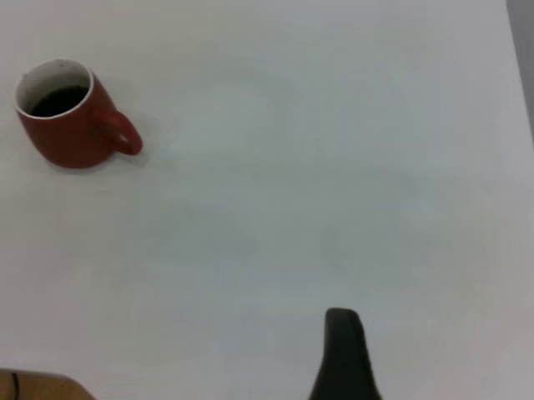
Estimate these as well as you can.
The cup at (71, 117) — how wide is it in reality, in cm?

9.6 centimeters

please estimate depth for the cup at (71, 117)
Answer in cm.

50.3 centimeters

